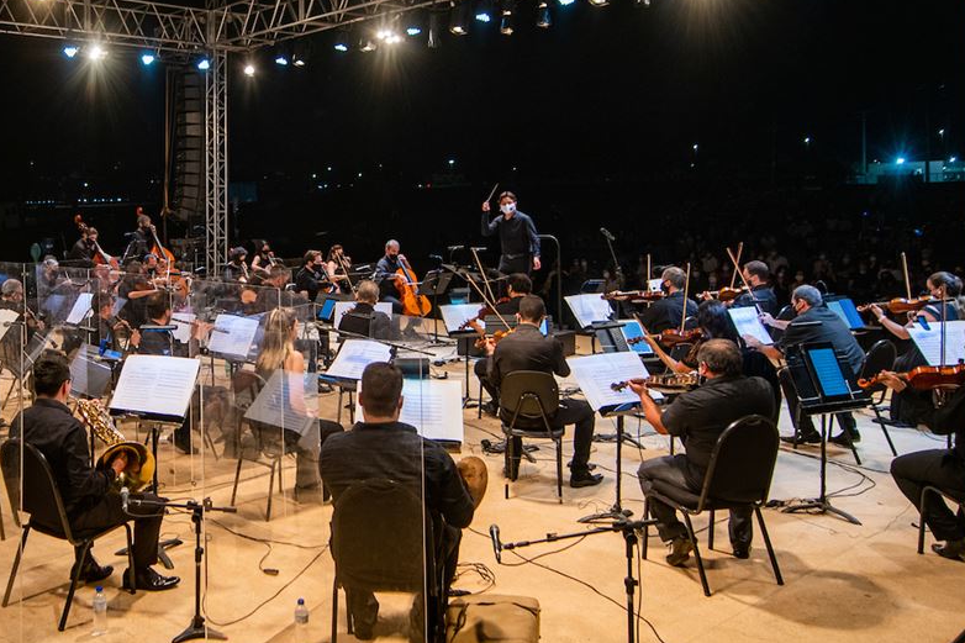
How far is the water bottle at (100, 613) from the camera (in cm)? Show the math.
Edge pixels: (99, 585), (100, 634)
Real size ≈ 24.9 cm
Apparent size = √((100 − 99)² + (634 − 585)²) = 49 px
Focal length ≈ 920 px
Distance from the camera = focal length × real size / apparent size = 920 × 24.9 / 49 = 467.5 cm
